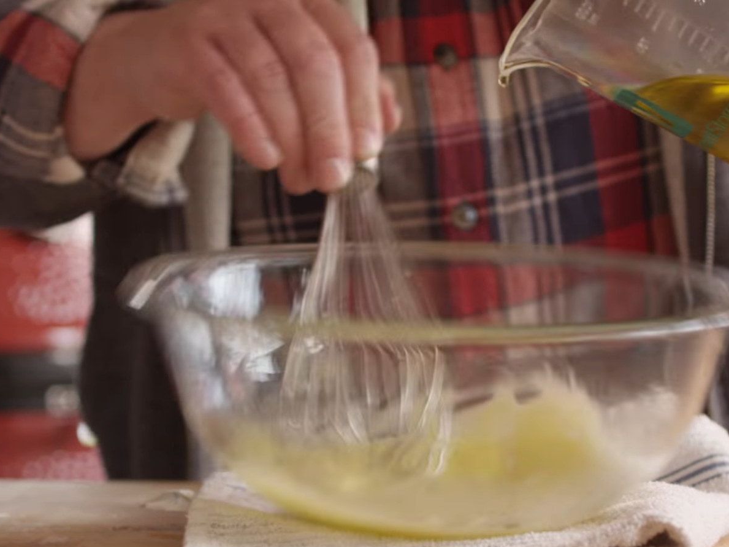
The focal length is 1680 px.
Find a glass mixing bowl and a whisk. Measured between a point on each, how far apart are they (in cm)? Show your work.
Glass mixing bowl: pixel (507, 364), depth ≈ 68.5 cm
Whisk: pixel (368, 369), depth ≈ 69.2 cm
Offset in the image plane ≈ 5.8 cm
Depth offset = 69.2 - 68.5 = 0.7 cm
Total distance = sqrt(offset in the image plane^2 + depth offset^2) = sqrt(5.8^2 + 0.7^2) = 5.8 cm
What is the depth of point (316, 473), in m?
0.73
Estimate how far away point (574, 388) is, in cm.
70.5
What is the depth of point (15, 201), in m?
1.00
